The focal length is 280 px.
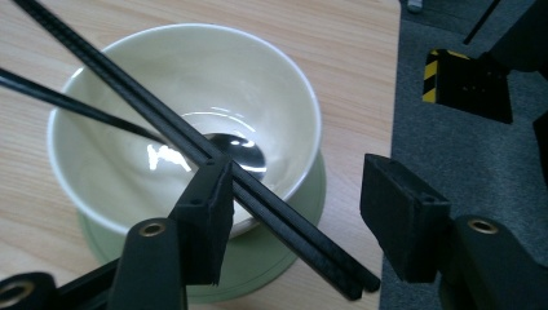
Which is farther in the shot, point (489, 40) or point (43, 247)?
point (489, 40)

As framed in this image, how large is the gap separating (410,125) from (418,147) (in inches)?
3.76

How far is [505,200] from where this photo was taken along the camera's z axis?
3.115 ft

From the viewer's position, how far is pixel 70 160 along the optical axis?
11.9 centimetres

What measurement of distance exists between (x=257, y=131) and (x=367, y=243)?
0.102 m

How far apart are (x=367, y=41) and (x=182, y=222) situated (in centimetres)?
27.0

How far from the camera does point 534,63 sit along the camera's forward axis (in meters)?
0.968

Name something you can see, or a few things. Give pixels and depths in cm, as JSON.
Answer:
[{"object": "dark spoon", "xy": [235, 150], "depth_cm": 16.9}, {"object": "bowl", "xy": [213, 89], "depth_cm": 18.1}]

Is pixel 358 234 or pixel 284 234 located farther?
pixel 358 234

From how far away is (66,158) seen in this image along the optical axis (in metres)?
0.117

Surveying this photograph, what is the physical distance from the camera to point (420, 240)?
0.229ft

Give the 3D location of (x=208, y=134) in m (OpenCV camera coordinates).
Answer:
(-0.040, -0.012, 0.175)

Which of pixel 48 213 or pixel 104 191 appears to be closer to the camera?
pixel 104 191

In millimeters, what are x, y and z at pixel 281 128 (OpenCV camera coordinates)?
(5, -16, 171)

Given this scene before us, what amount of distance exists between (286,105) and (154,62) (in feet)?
0.260

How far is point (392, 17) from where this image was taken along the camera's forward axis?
29.9 centimetres

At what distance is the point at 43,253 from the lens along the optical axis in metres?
0.158

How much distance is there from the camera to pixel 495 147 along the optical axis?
3.449ft
